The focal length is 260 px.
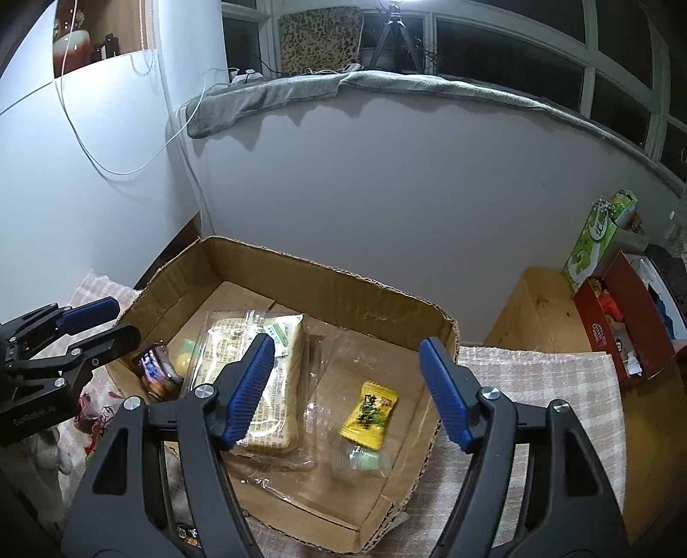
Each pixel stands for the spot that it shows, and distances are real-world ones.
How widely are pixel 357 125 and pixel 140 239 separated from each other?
0.562m

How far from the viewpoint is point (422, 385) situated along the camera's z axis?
191 millimetres

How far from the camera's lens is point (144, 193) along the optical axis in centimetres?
48.3

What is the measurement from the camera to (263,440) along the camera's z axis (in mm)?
137

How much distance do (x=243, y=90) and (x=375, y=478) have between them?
0.670m

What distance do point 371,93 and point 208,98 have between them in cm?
39.0

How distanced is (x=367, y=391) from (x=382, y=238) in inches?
20.07

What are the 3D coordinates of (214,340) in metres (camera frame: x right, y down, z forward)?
(-0.105, 0.055, 0.189)

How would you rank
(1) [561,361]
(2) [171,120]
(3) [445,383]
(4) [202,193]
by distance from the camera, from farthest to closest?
1. (4) [202,193]
2. (2) [171,120]
3. (1) [561,361]
4. (3) [445,383]

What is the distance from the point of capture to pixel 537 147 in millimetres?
410

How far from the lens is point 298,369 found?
0.598ft

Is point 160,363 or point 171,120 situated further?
point 171,120

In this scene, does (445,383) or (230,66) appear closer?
(445,383)

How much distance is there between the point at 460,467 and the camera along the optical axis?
0.142 meters

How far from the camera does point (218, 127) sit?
51.3cm

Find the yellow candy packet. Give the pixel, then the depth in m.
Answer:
(369, 416), 0.167 m

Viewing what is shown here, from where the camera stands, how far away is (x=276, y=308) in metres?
0.257

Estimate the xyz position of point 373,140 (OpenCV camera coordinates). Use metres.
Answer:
(0.059, -0.269, 0.496)
